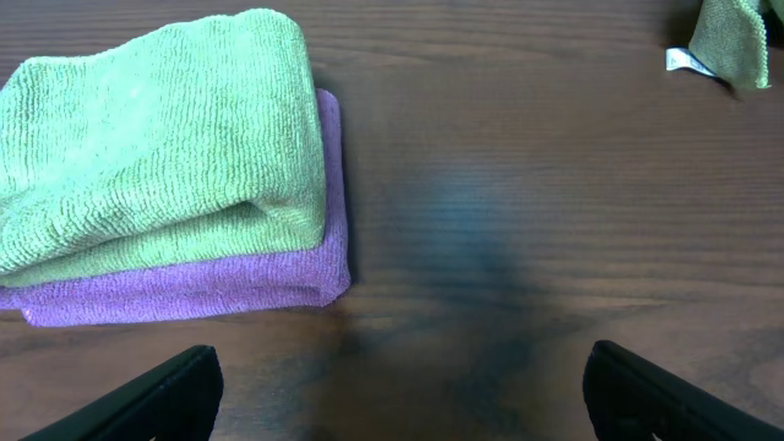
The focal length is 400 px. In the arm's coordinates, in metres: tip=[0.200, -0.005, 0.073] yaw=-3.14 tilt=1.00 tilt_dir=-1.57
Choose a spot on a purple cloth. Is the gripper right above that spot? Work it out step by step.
Purple cloth: pixel (238, 283)
Going straight down, the gripper lands at: (392, 405)
Offset right in the image ≈ -0.066 m
Offset up in the image ≈ 0.044 m
Image right, in the arm's axes = (cos(yaw), sin(yaw)) = (cos(-3.14), sin(-3.14)) = (-1.000, -0.002)
Image up, in the arm's axes = (-sin(yaw), cos(yaw)) = (0.002, -1.000)
Move = offset right × image right + offset up × image up = -0.066 × (-1.000, -0.002) + 0.044 × (0.002, -1.000) = (0.066, -0.044) m
New position = tip + move = (0.200, -0.005) + (0.066, -0.044) = (0.266, -0.049) m
Length of the move = √(0.066² + (-0.044)²) = 0.079 m
Lined up (within 0.02 m)? 0.079 ≥ 0.02, so no
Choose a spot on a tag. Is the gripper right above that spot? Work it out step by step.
Tag: pixel (681, 60)
Going straight down, the gripper lands at: (392, 405)
Offset right in the image ≈ 0.199 m
Offset up in the image ≈ 0.219 m
Image right, in the arm's axes = (cos(yaw), sin(yaw)) = (cos(-3.14), sin(-3.14)) = (-1.000, -0.002)
Image up, in the arm's axes = (-sin(yaw), cos(yaw)) = (0.002, -1.000)
Move = offset right × image right + offset up × image up = 0.199 × (-1.000, -0.002) + 0.219 × (0.002, -1.000) = (-0.199, -0.219) m
New position = tip + move = (0.200, -0.005) + (-0.199, -0.219) = (0.001, -0.224) m
Length of the move = √((-0.199)² + (-0.219)²) = 0.296 m
Lined up (within 0.02 m)? 0.296 ≥ 0.02, so no
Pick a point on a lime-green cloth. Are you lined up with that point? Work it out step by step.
Lime-green cloth: pixel (162, 151)
Going straight down, the gripper lands at: (392, 405)
Offset right in the image ≈ -0.078 m
Offset up in the image ≈ 0.068 m
Image right, in the arm's axes = (cos(yaw), sin(yaw)) = (cos(-3.14), sin(-3.14)) = (-1.000, -0.002)
Image up, in the arm's axes = (-sin(yaw), cos(yaw)) = (0.002, -1.000)
Move = offset right × image right + offset up × image up = -0.078 × (-1.000, -0.002) + 0.068 × (0.002, -1.000) = (0.078, -0.068) m
New position = tip + move = (0.200, -0.005) + (0.078, -0.068) = (0.278, -0.073) m
Length of the move = √(0.078² + (-0.068)²) = 0.103 m
Lined up (within 0.02 m)? 0.103 ≥ 0.02, so no
